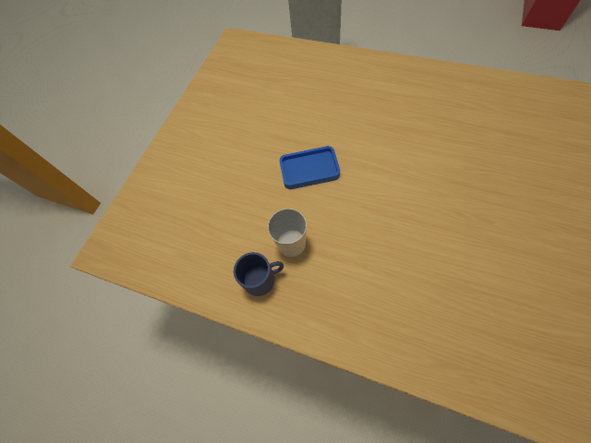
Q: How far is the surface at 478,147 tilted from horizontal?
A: 0°
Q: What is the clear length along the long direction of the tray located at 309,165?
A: 144 mm
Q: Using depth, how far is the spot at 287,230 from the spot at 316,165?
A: 214 mm
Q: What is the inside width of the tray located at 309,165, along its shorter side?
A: 89 mm
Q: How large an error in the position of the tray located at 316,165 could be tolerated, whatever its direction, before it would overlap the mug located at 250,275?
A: 226 mm
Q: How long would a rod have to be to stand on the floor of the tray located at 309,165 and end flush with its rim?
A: 16 mm
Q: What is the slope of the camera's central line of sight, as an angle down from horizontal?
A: 64°
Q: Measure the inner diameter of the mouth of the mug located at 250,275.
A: 73 mm
